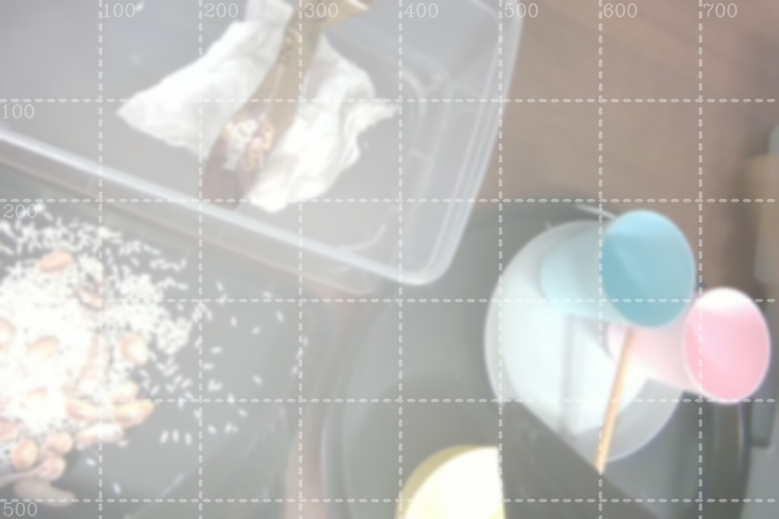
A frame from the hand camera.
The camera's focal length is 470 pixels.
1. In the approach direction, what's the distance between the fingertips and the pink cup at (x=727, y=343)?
19.2 cm
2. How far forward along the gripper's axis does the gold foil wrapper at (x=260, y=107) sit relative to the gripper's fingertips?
22.4 cm
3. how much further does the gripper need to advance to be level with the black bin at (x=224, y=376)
17.5 cm
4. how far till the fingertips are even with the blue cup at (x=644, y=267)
22.0 cm
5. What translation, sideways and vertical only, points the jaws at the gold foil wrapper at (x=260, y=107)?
8.3 cm to the left / 3.1 cm up
